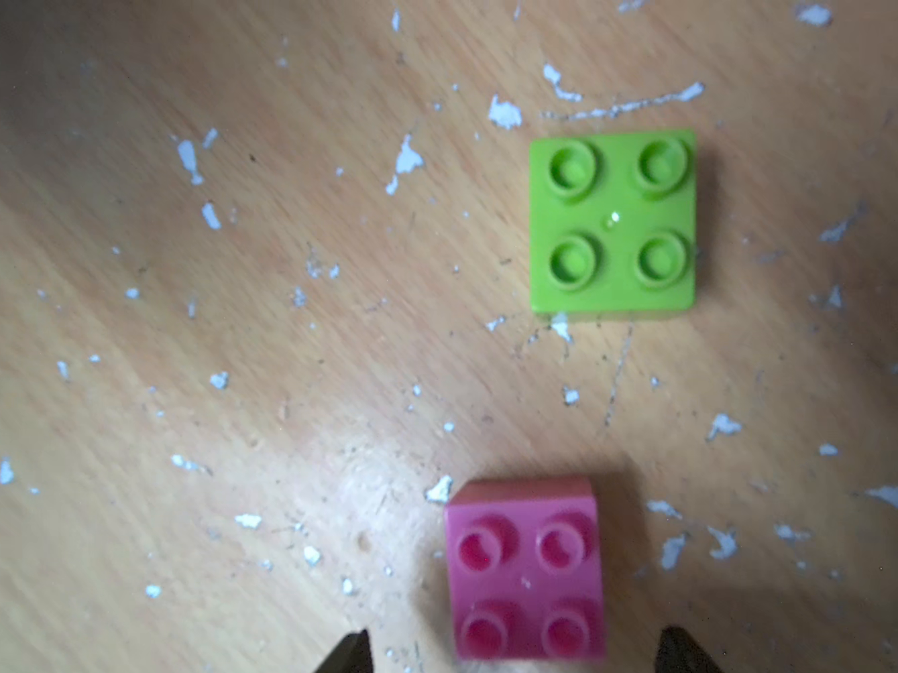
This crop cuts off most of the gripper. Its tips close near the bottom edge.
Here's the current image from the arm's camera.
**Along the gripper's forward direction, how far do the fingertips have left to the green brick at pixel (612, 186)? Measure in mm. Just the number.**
33

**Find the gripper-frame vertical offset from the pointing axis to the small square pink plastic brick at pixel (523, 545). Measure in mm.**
22 up

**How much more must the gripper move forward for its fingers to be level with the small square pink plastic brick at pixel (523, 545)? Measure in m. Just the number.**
0.007

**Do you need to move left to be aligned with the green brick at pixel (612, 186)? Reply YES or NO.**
NO

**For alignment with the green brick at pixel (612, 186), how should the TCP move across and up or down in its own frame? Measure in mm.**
21 right, then 83 up

